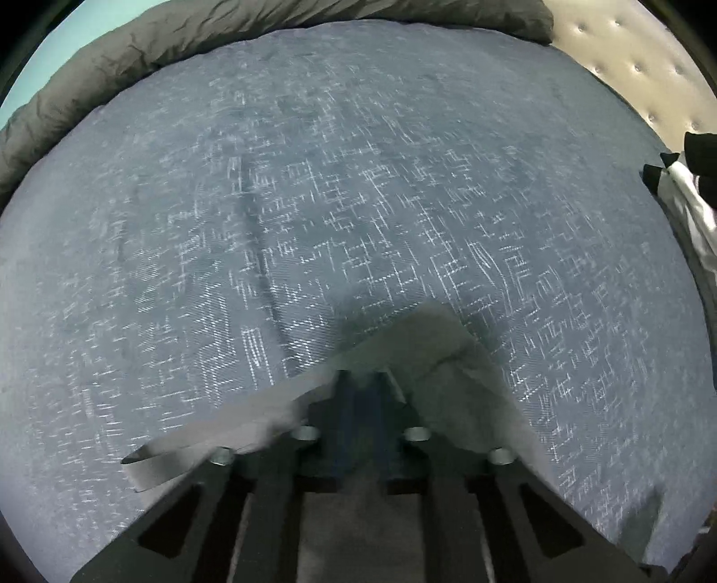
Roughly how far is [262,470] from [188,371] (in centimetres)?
10.5

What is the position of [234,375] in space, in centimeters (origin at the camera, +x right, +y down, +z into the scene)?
(-6.8, 3.8, 13.5)

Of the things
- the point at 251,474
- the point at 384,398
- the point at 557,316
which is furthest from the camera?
the point at 557,316

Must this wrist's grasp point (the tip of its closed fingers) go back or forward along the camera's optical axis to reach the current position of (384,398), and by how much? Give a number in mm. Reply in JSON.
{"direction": "back", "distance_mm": 23}

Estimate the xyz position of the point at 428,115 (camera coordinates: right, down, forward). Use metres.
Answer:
(0.066, -0.186, 0.220)

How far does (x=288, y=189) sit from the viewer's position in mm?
180

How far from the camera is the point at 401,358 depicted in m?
0.137

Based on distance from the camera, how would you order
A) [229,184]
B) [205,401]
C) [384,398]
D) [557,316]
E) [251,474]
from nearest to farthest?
1. [251,474]
2. [384,398]
3. [205,401]
4. [557,316]
5. [229,184]

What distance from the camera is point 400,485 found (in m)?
0.064

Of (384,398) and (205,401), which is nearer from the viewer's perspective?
(384,398)

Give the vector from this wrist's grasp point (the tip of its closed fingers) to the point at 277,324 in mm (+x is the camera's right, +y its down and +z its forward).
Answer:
(-45, -24, 15)

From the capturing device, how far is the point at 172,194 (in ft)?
0.598

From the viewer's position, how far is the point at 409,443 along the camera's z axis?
76 mm

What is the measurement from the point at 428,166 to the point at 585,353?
18.0 cm

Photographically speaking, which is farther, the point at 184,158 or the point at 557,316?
the point at 184,158

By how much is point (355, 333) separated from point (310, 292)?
0.034 meters

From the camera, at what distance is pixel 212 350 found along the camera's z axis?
141 mm

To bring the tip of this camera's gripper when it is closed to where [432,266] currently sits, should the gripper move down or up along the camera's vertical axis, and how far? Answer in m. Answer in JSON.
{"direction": "up", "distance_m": 0.058}

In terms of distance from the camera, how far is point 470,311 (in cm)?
15.0

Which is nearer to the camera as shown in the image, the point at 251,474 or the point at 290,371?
the point at 251,474

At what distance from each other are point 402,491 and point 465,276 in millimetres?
127

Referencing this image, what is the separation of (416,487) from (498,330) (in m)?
0.110

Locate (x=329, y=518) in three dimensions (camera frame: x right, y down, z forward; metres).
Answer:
(-0.015, 0.103, 0.104)

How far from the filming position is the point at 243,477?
0.204 feet

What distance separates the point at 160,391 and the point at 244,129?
233mm

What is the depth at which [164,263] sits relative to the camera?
160mm

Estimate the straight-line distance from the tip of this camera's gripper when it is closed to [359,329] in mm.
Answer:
27
